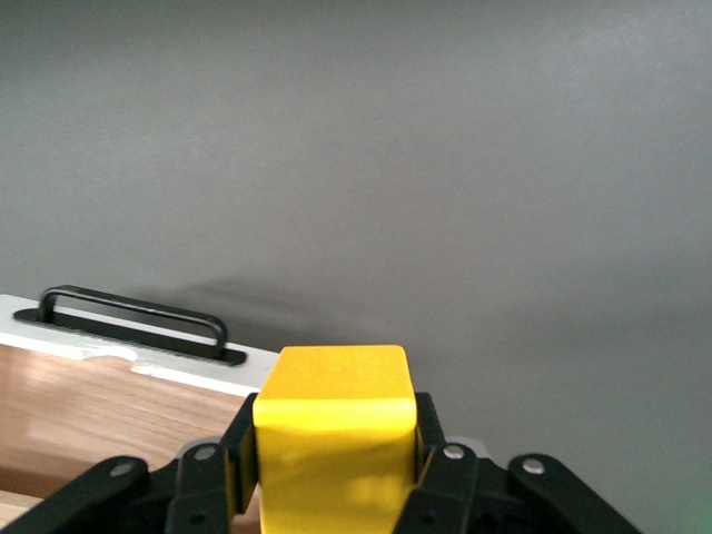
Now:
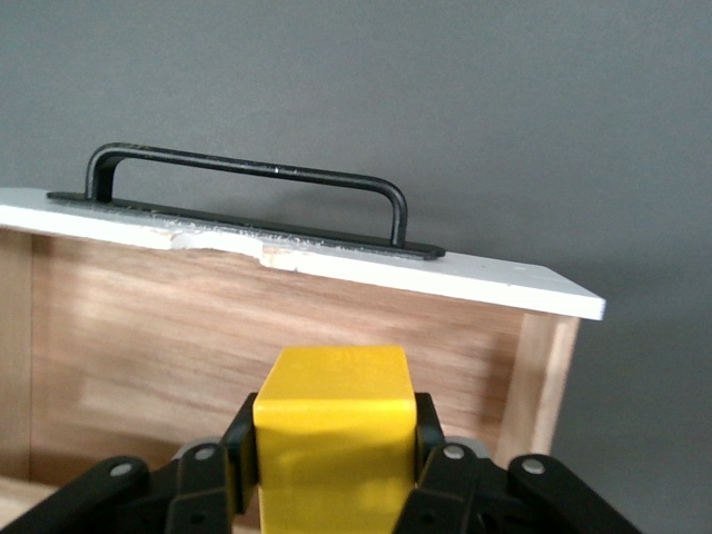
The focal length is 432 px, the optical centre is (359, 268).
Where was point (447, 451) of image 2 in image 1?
on the gripper
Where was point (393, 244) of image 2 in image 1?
[214, 356]
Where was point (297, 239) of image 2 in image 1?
[160, 351]
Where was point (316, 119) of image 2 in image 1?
[208, 237]
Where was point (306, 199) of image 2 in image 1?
[201, 290]
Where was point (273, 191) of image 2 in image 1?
[178, 283]
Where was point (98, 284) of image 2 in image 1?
[43, 358]
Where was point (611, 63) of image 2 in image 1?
[402, 217]
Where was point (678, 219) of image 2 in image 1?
[448, 319]
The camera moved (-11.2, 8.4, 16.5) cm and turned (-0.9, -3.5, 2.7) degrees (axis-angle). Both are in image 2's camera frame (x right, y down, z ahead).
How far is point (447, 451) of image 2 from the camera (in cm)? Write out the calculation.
In image 1: it moves with the camera, so can't triangulate
Depth ≈ 11.7 cm
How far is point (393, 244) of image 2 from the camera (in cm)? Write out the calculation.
In image 1: (214, 356)
Lens distortion: small
Corrected for the turn = (214, 356) rotated by (0.9, 3.5, -2.7) degrees = (247, 353)
Shift in x = 247 − 393 = -146 px
Pixels from centre = 247 − 359 = -112 px
Depth = (focal length × move right − pixels from centre × move ahead) ÷ shift = (432 × (-11.2) − (-112) × 16.5) ÷ (-146) = (-4838.4 − (-1848)) ÷ (-146) = -2990.4 ÷ (-146) = 20.5 cm
